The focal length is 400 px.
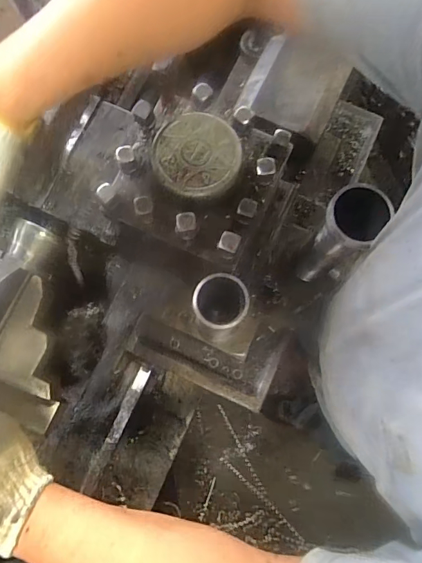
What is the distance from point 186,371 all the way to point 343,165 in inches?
14.90

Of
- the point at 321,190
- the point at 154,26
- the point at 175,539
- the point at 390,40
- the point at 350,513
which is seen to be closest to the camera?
the point at 390,40

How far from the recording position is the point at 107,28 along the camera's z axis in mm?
271

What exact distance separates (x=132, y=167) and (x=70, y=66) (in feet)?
0.43

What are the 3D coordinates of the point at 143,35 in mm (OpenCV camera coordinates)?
(-48, -175, 285)

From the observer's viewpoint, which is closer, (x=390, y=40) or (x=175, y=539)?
(x=390, y=40)

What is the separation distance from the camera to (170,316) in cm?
54.7

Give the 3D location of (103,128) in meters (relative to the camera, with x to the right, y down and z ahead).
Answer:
(-0.150, -0.215, 0.561)

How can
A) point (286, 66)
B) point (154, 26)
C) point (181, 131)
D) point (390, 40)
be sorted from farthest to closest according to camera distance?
point (286, 66) → point (181, 131) → point (154, 26) → point (390, 40)

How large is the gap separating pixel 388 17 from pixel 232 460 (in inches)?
51.07

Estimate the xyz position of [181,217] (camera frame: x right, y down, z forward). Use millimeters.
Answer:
(-26, -56, 350)

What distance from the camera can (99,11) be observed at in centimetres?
26.1

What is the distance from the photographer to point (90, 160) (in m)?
0.55

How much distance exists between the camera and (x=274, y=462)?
4.301 ft

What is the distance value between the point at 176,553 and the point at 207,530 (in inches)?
1.35

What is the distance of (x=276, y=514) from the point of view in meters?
1.29

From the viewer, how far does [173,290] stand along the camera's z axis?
1.817 feet

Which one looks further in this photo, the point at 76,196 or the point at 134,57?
the point at 76,196

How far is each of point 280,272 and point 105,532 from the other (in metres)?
0.36

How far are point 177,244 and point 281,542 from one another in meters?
1.23

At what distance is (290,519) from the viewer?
128.2 centimetres

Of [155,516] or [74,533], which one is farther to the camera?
[155,516]

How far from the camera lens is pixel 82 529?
0.31m
